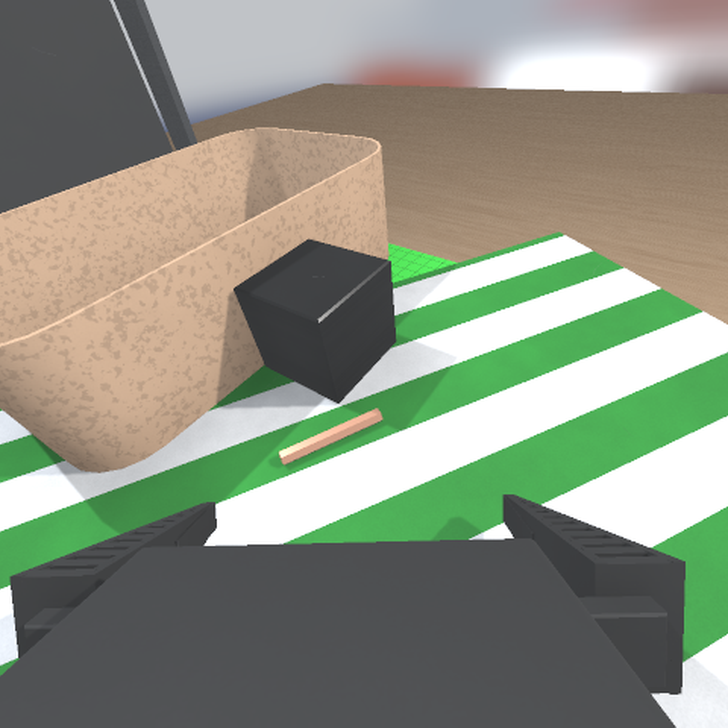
Sideways distance, fingertips to the driver bit in centimeters?
1.6 cm left

What's the planar correction from the current tool axis to the block in centimeters?
1.7 cm left, 7.6 cm up

Is the robot's tool lined up with the point at (241, 484), allowing 2.4 cm of error? Answer yes or no.
no

How far away is the bin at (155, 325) from the hand's fingertips in centimeters?
12.0 cm

To point the jaws dead-on at the point at (464, 393), how much should they move horizontally and vertically in the gripper's frame in centimeters?
5.4 cm right, 3.6 cm up

Give the depth of the driver bit relative to the camera. Report lengths in centimeters.
18.4 cm

